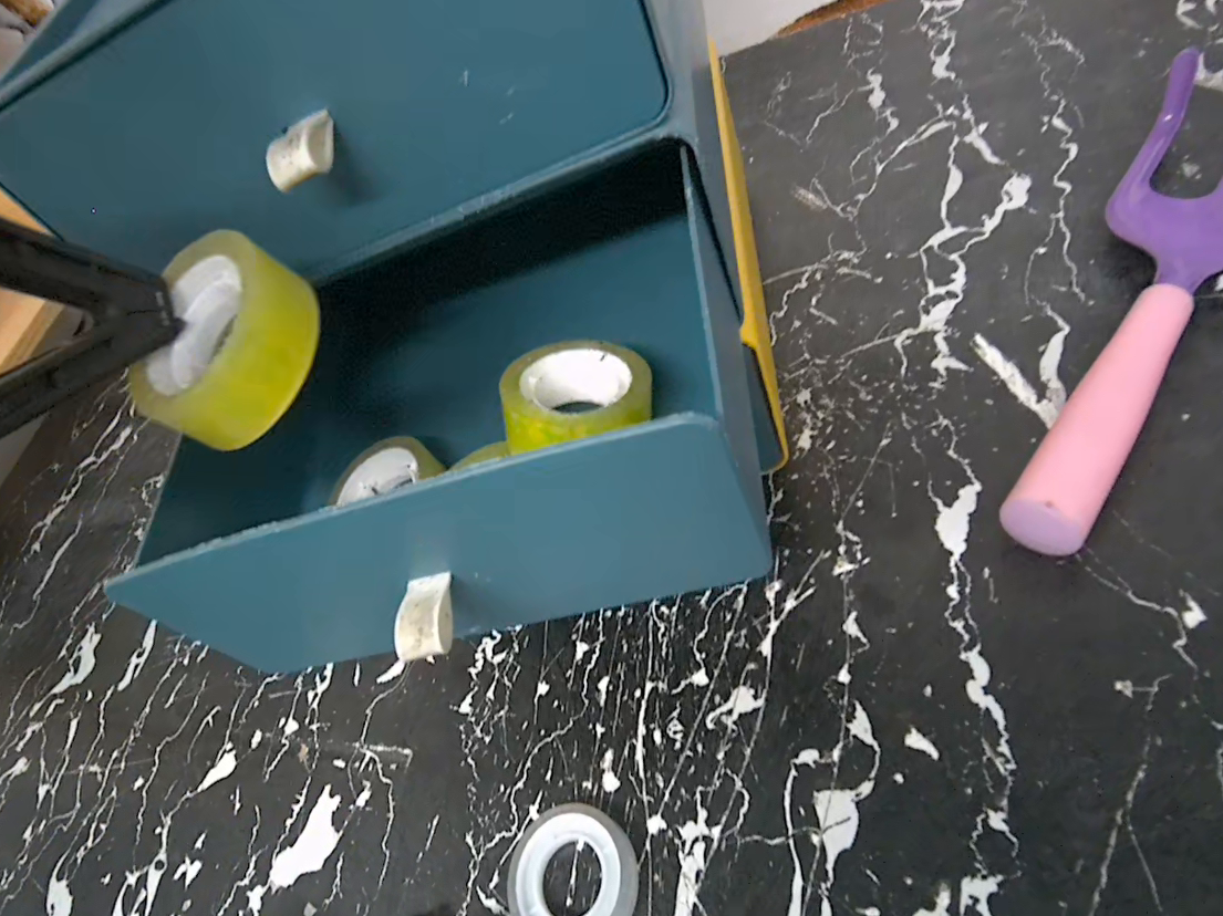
The real-world width of the stored yellow-green roll @ [218, 384] is close to 3.6 centimetres.
Out of the bottom drawer and the pale handle @ [1059, 495], the one further from the camera is the pale handle.
The stored yellow-green roll @ [218, 384] is at a depth of 19.6 centimetres.
End to end, the stored yellow-green roll @ [218, 384] spans about 5.0 centimetres.
